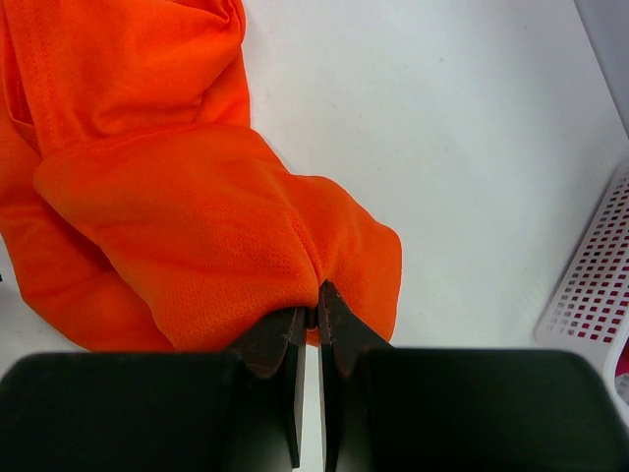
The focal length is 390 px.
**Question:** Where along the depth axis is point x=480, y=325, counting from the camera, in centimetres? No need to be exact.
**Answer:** Looks like 42 cm.

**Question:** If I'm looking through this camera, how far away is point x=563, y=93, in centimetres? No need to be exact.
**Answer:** It's 45 cm away.

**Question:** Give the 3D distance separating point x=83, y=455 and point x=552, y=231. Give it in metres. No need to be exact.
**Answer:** They're about 0.53 m apart.

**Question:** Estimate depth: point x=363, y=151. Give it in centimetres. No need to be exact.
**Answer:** That's 34 cm.

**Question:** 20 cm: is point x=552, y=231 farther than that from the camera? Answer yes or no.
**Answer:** yes

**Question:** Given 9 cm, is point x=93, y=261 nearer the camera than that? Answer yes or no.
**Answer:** no

